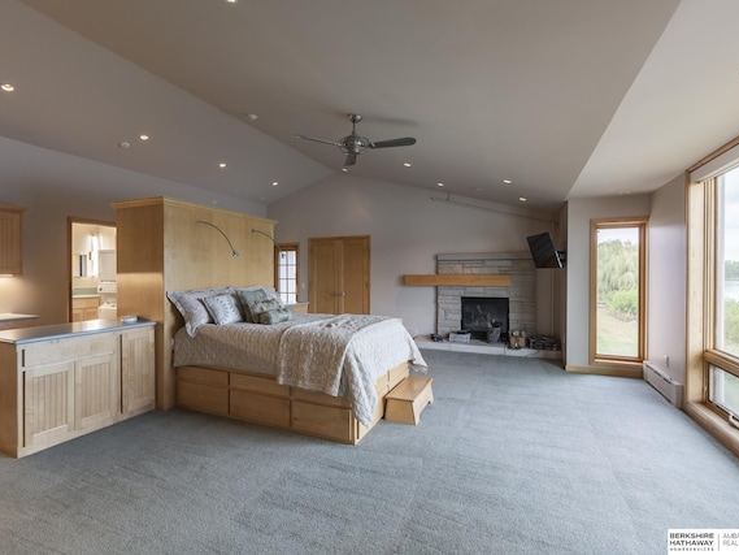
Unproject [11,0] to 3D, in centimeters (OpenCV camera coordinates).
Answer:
(-263, -202, 270)

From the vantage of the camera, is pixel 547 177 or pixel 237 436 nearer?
pixel 237 436

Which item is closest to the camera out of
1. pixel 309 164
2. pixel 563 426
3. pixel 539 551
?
pixel 539 551

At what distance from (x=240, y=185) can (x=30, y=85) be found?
3953 mm

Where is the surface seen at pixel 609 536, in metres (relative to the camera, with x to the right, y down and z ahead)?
(1.25, 1.35, 2.08)

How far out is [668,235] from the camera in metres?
4.64

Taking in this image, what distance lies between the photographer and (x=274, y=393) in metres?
3.42

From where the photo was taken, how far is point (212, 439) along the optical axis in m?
3.13

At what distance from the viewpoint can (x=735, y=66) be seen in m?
2.17

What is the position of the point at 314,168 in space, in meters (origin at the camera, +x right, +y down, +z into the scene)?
(-1.11, -2.18, 7.66)

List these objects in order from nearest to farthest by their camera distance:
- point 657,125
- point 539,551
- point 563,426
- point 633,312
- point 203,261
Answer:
point 539,551, point 657,125, point 563,426, point 203,261, point 633,312

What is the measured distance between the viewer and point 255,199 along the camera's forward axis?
27.6 feet

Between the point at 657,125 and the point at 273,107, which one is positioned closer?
the point at 657,125

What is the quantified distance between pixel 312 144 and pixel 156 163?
2.43 metres

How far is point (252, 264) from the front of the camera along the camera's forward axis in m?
4.96

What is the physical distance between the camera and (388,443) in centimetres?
314

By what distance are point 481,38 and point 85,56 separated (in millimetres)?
3531

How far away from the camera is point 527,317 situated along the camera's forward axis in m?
6.89

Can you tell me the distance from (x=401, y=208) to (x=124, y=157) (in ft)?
15.6

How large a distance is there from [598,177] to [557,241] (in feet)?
7.97

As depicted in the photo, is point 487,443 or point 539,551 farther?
point 487,443

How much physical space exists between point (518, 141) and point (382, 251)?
4.39m

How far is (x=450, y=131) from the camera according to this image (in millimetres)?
3793
